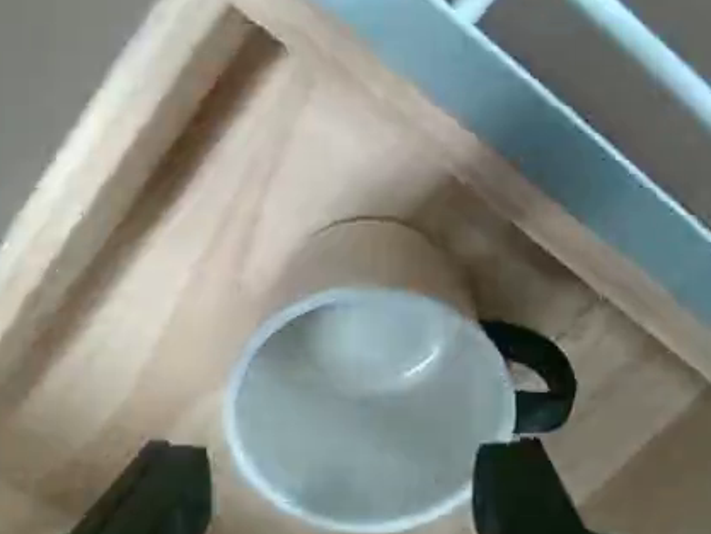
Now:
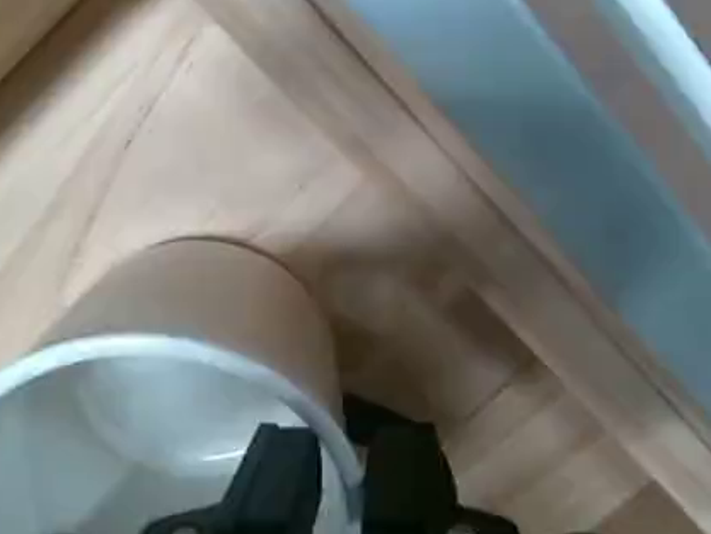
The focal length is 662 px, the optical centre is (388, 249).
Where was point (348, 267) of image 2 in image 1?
[448, 233]
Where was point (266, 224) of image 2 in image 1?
[382, 209]
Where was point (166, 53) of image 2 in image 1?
[295, 94]
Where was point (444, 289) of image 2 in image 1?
[525, 241]
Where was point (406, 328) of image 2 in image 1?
[499, 275]
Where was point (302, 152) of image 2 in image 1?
[403, 151]
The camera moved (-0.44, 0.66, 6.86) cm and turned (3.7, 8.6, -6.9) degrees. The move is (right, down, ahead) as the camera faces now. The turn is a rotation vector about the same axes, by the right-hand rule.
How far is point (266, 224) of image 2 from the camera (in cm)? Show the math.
In image 1: (382, 209)
Lens distortion: small
With the camera's turn undone = (382, 209) rotated by (-3.7, -8.6, 6.9) degrees = (284, 245)
Parallax in y = 245 - 224 = 21 px
Pixels from centre = 245 - 249 = -4 px
Depth = (focal length * move down - pixels from centre * move ahead) / parallax = (662 * 0.66 - (-4) * 6.86) / 21 = (436.92 - (-27.44)) / 21 = 464.36 / 21 = 22.1 cm
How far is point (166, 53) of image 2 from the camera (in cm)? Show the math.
In image 1: (295, 94)
Lens distortion: small
With the camera's turn undone = (295, 94) rotated by (-3.7, -8.6, 6.9) degrees = (210, 118)
Parallax in y = 118 - 53 = 65 px
Pixels from centre = 118 - 249 = -131 px
Depth = (focal length * move down - pixels from centre * move ahead) / parallax = (662 * 0.66 - (-131) * 6.86) / 65 = (436.92 - (-898.66)) / 65 = 1335.58 / 65 = 20.5 cm
